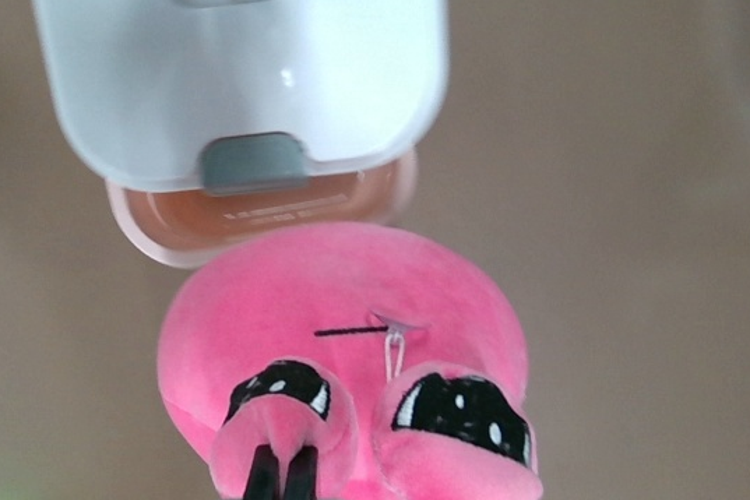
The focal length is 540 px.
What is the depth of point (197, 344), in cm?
21.2
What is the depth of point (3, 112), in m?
0.545
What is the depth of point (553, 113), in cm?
52.5
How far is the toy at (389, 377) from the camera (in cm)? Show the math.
Physical size ≈ 14.4 cm
Edges: (159, 360), (523, 388)
Apparent size = √((523 - 159)² + (388 - 360)²) = 365 px
Distance = focal length × physical size / apparent size = 540 × 14.4 / 365 = 21.3 cm
